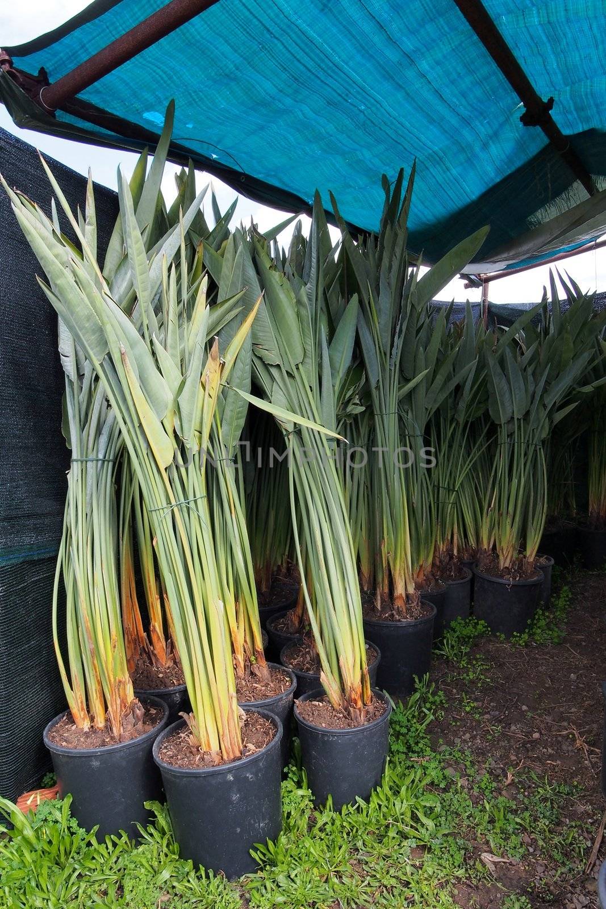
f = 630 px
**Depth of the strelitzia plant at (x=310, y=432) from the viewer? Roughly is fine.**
1.7 m

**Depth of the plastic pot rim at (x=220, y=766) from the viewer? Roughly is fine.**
1.4 m

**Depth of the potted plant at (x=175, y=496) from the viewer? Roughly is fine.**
1.4 m

